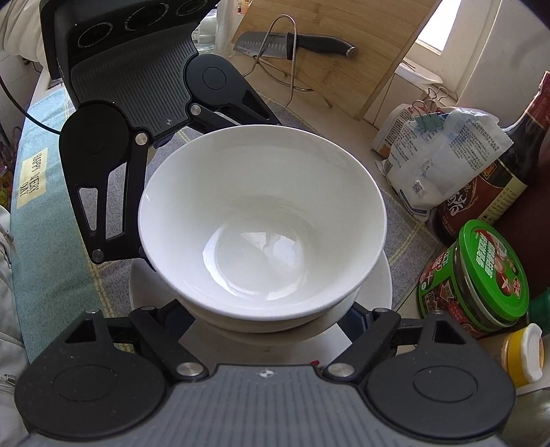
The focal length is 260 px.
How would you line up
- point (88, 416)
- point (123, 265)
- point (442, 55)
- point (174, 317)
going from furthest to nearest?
1. point (442, 55)
2. point (123, 265)
3. point (174, 317)
4. point (88, 416)

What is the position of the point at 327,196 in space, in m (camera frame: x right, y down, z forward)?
(0.032, -0.021, 0.133)

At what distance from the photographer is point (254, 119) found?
16.8cm

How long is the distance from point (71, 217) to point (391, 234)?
0.348 metres

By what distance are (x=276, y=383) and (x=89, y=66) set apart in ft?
0.534

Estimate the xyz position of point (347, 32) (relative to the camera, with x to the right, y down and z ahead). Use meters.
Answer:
(0.110, -0.278, 0.256)

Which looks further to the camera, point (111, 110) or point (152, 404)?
point (111, 110)

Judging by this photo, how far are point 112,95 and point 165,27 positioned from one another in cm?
5.0

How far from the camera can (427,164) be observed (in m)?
0.237

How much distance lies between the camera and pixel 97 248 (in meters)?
0.118

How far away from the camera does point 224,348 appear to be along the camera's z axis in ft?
0.520

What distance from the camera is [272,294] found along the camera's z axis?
122 mm

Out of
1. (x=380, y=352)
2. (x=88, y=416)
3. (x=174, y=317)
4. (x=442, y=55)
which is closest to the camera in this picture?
(x=88, y=416)

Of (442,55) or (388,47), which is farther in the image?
(442,55)

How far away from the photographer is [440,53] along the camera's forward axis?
292 millimetres

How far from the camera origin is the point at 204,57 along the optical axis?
13.8 centimetres

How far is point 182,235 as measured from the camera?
0.121 m

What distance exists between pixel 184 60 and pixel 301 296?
0.516 ft

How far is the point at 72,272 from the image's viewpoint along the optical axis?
186mm

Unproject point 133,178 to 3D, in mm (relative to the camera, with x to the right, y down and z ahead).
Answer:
(-73, -31, 125)

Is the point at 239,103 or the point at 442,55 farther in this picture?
the point at 442,55

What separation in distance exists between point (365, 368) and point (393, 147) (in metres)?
0.298

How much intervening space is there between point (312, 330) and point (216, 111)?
0.472 ft
